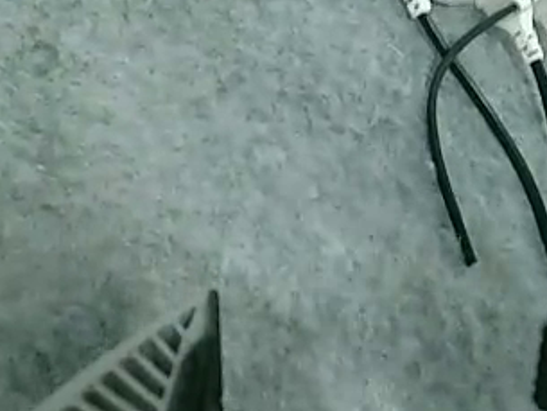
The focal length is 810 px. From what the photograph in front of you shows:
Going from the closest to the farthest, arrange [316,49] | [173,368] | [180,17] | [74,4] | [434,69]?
1. [173,368]
2. [74,4]
3. [180,17]
4. [316,49]
5. [434,69]

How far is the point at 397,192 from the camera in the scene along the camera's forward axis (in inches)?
11.16

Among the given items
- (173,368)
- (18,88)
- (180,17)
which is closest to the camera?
(173,368)

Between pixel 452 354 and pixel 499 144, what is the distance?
0.359 ft

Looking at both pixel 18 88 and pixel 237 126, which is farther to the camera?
pixel 237 126

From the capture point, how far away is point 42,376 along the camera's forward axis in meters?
0.185

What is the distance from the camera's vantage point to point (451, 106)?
1.072ft

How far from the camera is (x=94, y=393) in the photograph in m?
0.099

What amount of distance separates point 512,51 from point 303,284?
197 millimetres

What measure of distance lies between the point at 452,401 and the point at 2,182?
0.151m

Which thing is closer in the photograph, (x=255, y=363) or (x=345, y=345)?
(x=255, y=363)

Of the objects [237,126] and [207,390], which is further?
[237,126]

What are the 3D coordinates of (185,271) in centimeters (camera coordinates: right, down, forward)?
(-2.3, 1.8, 21.8)

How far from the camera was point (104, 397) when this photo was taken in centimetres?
9.8

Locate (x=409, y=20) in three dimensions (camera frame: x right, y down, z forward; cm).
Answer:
(5.7, -7.8, 33.6)

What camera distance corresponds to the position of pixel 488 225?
30.7 centimetres

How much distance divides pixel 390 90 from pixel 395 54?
0.021 m

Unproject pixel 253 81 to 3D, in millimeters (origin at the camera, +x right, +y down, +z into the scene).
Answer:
(-7, -41, 265)

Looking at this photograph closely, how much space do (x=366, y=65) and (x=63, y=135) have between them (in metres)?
0.133

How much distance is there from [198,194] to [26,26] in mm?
66

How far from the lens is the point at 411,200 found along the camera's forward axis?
11.26 inches

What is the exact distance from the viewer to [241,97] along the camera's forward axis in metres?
0.259

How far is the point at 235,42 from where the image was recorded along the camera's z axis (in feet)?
0.880
